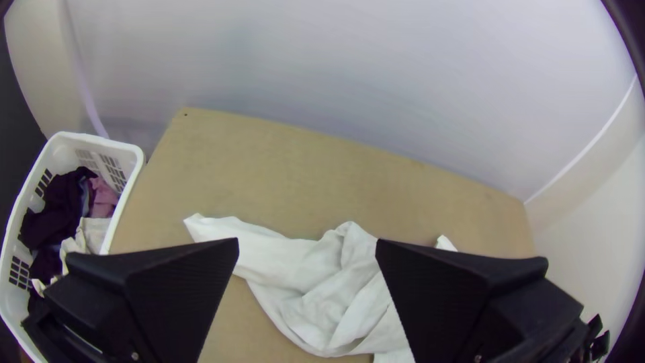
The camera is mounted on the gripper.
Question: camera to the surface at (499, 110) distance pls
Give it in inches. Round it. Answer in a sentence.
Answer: It's roughly 18 inches from the lens.

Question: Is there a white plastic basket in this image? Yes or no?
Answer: Yes.

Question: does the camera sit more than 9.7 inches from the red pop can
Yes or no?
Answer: There isn't a red pop can in this view.

